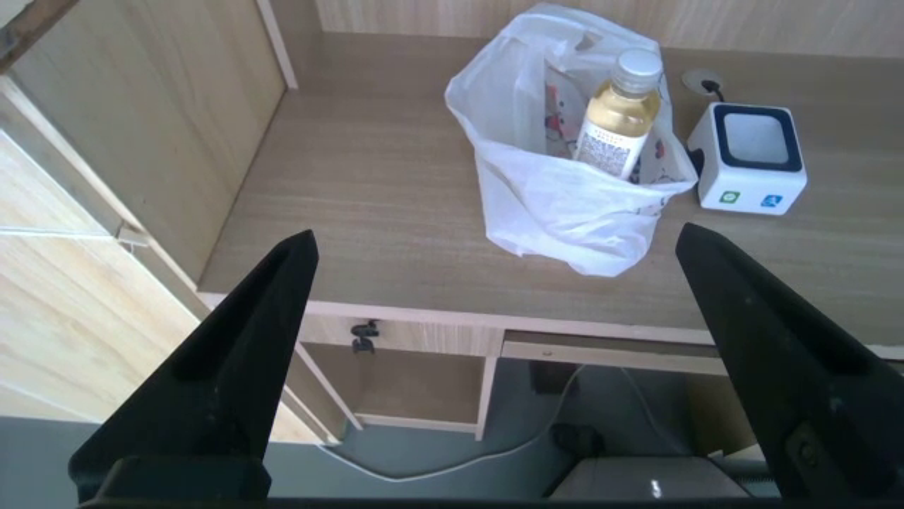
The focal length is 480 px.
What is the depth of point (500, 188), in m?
0.47
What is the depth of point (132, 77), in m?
0.36
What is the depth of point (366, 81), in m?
0.65
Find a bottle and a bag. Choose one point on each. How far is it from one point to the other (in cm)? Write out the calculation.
Bottle: at (623, 108), depth: about 40.6 cm
Bag: at (569, 214), depth: about 43.0 cm
Gap in the image plane: about 9.7 cm
Depth gap = 43.0 - 40.6 = 2.4 cm
Distance = sqrt(gap in the image plane^2 + depth gap^2) = sqrt(9.7^2 + 2.4^2) = 10.0 cm
